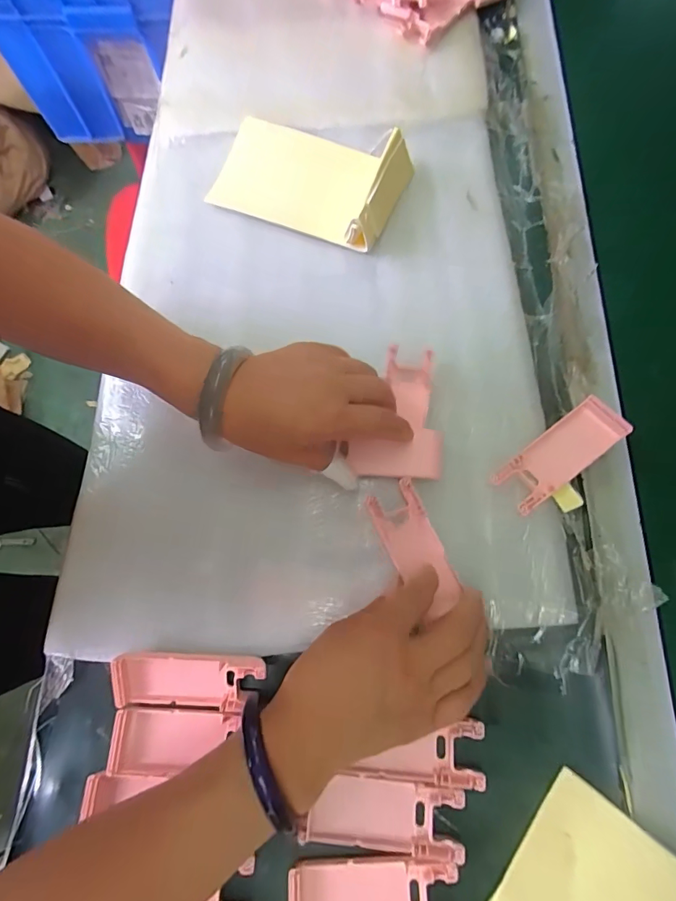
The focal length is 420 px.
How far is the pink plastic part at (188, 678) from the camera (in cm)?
29.5
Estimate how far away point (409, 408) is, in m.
0.338
